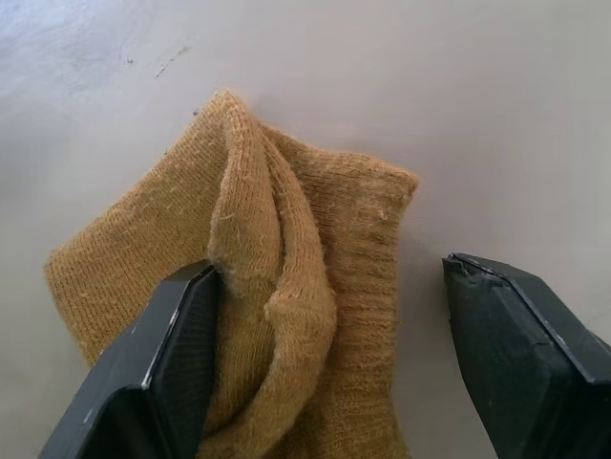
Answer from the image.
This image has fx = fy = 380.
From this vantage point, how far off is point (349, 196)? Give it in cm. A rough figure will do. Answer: Roughly 9 cm from the viewpoint.
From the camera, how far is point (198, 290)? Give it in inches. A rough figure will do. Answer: Maybe 3 in.
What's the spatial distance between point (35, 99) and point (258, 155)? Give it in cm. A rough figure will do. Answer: 13 cm or so.
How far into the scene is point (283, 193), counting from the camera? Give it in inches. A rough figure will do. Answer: Maybe 4 in.
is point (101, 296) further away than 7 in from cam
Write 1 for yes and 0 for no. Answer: 0
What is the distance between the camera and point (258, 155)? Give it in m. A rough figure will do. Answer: About 0.09 m.
